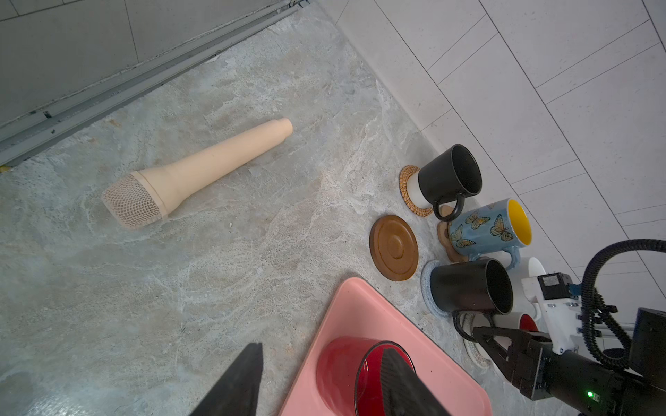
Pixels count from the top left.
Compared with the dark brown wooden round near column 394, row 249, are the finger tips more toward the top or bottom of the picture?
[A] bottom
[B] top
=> A
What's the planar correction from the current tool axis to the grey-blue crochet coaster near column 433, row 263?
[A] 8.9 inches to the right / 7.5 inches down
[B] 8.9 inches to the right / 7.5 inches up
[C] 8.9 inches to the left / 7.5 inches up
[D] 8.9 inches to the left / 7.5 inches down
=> A
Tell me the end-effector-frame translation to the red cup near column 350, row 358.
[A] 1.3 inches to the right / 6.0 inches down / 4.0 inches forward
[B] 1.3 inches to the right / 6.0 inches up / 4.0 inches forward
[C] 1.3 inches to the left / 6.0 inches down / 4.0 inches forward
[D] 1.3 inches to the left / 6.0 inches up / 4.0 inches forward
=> A
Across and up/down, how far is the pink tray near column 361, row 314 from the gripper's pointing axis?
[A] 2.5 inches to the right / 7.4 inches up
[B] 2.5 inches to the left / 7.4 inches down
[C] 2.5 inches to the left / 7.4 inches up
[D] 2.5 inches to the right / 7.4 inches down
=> D
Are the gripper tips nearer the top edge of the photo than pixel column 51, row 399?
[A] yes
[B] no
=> A
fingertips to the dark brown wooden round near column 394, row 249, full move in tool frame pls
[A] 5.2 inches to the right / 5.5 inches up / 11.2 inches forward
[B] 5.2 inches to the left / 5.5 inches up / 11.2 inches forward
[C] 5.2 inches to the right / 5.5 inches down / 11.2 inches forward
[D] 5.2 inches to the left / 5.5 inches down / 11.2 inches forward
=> C
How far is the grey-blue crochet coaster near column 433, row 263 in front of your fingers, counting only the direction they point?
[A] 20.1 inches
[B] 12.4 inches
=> B
